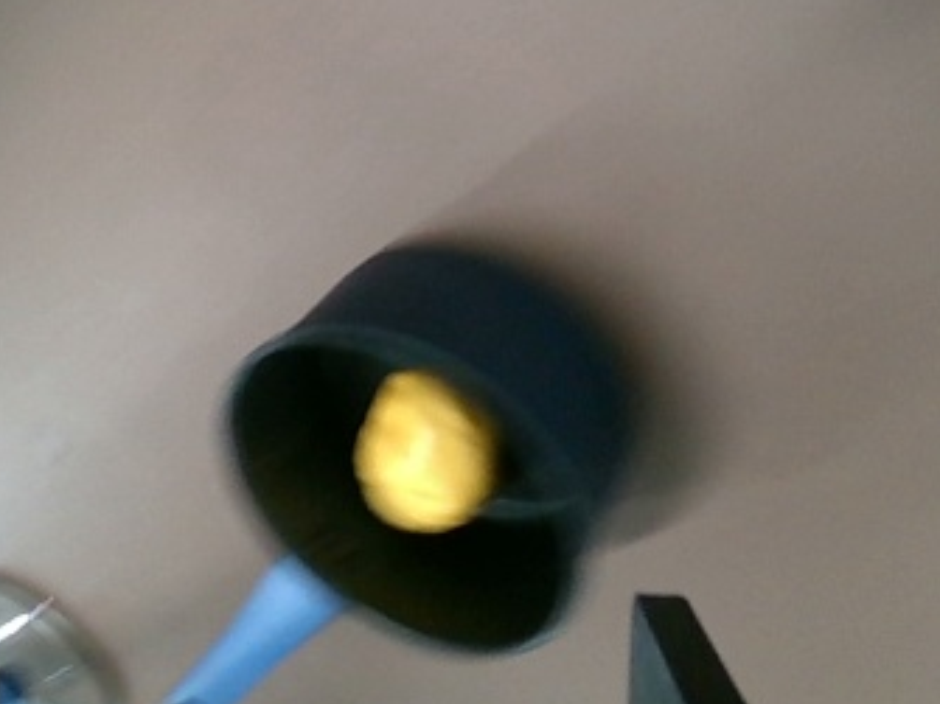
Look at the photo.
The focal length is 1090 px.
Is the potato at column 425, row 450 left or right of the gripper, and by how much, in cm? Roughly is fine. 3 cm to the right
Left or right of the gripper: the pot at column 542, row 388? Right
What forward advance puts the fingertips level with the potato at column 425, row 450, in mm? About 288 mm
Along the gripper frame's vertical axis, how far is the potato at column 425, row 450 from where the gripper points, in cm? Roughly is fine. 7 cm down
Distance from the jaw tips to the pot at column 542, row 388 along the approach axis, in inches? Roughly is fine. About 10 in
